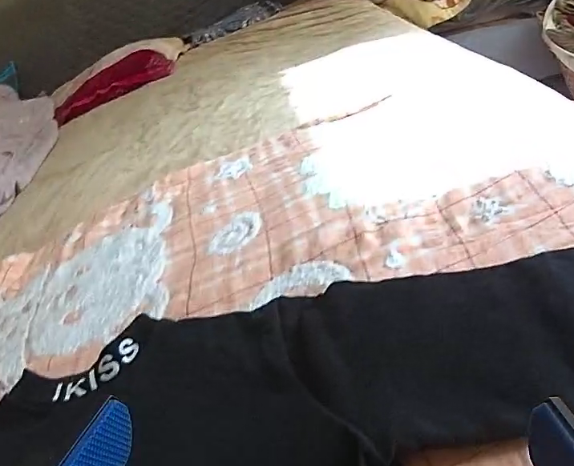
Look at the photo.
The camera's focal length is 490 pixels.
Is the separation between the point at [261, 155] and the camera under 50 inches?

yes

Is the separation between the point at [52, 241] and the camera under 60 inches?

yes

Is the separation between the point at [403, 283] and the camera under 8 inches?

no

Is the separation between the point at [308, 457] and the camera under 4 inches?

no

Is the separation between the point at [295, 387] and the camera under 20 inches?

yes

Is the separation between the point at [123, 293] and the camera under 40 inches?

yes

